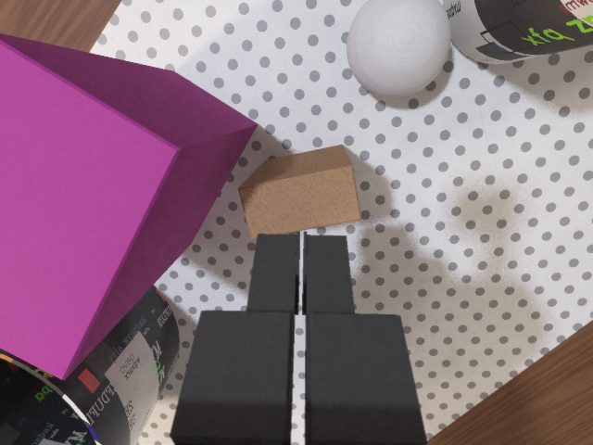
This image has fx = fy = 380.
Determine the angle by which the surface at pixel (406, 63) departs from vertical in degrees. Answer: 66
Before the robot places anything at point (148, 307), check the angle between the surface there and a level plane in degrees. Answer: 87
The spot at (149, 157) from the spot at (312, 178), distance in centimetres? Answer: 7.0
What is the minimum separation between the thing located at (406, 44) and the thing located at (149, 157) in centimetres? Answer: 6.2
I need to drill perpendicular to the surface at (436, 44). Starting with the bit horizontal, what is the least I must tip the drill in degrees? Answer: 55
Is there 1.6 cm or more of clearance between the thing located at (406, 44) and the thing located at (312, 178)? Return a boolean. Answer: true
